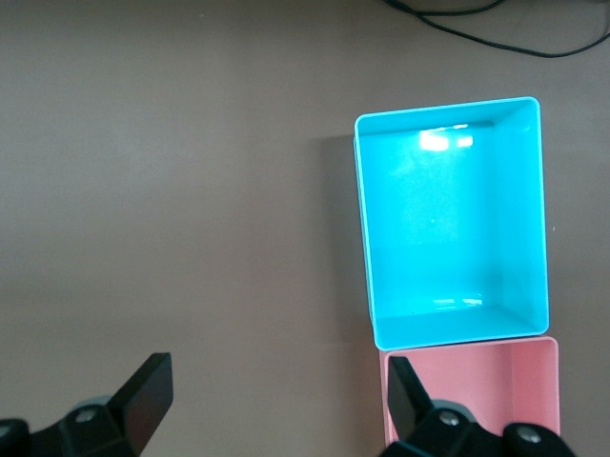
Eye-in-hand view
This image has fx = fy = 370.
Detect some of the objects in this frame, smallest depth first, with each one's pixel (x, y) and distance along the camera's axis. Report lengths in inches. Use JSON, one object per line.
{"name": "blue plastic bin", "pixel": [451, 197], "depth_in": 23.0}
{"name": "pink plastic bin", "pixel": [501, 383], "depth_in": 24.0}

